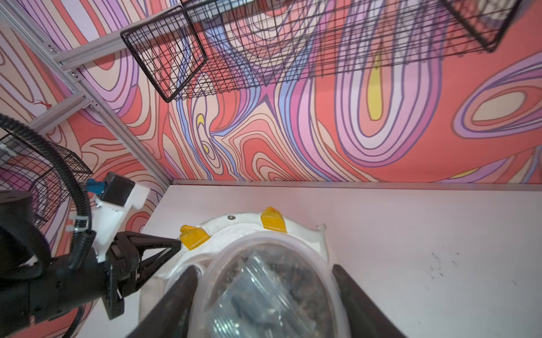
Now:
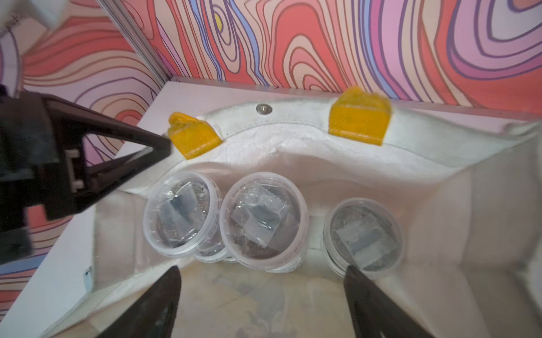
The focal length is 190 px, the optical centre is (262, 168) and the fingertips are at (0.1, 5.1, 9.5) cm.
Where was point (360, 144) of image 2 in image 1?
[278, 232]
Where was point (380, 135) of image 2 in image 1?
[284, 228]
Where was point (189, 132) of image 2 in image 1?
[192, 235]
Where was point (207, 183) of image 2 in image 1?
[200, 268]
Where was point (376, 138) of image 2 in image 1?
[283, 229]
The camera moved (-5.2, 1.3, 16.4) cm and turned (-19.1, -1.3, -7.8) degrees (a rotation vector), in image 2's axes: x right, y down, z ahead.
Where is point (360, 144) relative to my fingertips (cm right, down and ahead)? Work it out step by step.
Match in image 1: (278, 232)
Lens distortion: small
Without the rotation = (278, 232) rotated by (19.1, 1.3, 7.8) degrees = (277, 168)
Parallax in x = 277 − 360 = -83 px
Pixels from centre = 277 − 262 = 15 px
Depth = (focal length × move right − pixels from centre × move ahead) / parallax = (190 × (-5.2) − 15 × 16.4) / (-83) = (-988 − 246) / (-83) = -1234 / (-83) = 14.9 cm
Right of the camera = (x − centre x) × depth / focal length = (360 − 262) × 14.9 / 190 = 7.7 cm
Down from the camera = (y − centre y) × depth / focal length = (144 − 168) × 14.9 / 190 = -1.9 cm
Offset = (right, down, depth) − fingertips = (7.7, -1.9, 14.9) − (0.1, 5.1, 9.5) = (7.6, -7.0, 5.4) cm
Between the fingers? no
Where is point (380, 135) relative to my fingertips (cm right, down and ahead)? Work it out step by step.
Match in image 1: (284, 228)
Lens distortion: small
Without the rotation = (284, 228) rotated by (19.1, 1.3, 7.8) degrees = (283, 166)
Parallax in x = 283 − 380 = -97 px
Pixels from centre = 283 − 262 = 21 px
Depth = (focal length × move right − pixels from centre × move ahead) / parallax = (190 × (-5.2) − 21 × 16.4) / (-97) = (-988 − 344.4) / (-97) = -1332.4 / (-97) = 13.7 cm
Right of the camera = (x − centre x) × depth / focal length = (380 − 262) × 13.7 / 190 = 8.5 cm
Down from the camera = (y − centre y) × depth / focal length = (135 − 168) × 13.7 / 190 = -2.4 cm
Offset = (right, down, depth) − fingertips = (8.5, -2.4, 13.7) − (0.1, 5.1, 9.5) = (8.4, -7.5, 4.2) cm
Between the fingers? no
